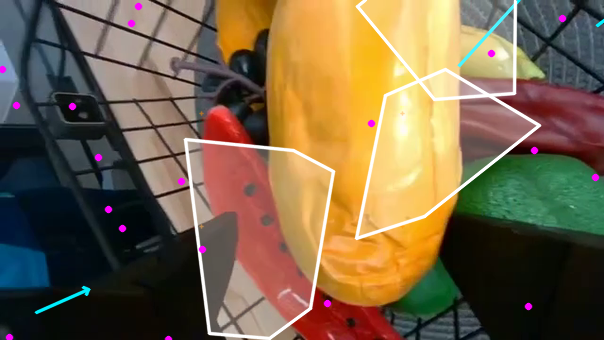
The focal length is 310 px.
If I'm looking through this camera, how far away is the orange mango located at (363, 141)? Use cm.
About 8.0 cm from the camera.
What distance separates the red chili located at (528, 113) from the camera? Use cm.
Maybe 12.0 cm.
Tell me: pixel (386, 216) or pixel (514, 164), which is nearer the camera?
Going with pixel (386, 216).
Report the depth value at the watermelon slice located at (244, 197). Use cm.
Roughly 12.3 cm from the viewpoint.
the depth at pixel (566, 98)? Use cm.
It's about 11.9 cm away.
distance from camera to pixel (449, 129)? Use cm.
Depth: 8.4 cm.
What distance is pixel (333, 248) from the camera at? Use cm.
8.7 cm from the camera.
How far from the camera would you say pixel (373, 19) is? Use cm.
That's 7.6 cm.
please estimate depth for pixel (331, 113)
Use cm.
The camera is 8.2 cm from pixel (331, 113).
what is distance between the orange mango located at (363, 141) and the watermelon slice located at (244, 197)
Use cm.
That's roughly 6.1 cm.
